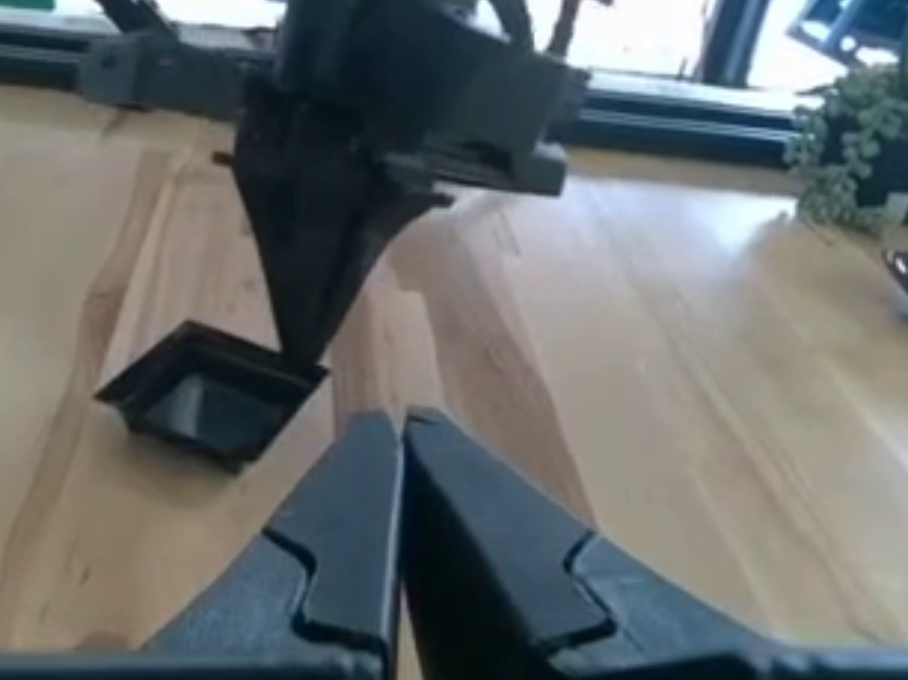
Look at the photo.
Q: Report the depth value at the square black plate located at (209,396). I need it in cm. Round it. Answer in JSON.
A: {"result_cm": 35}
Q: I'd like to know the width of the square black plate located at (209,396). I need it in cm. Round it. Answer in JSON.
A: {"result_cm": 6}
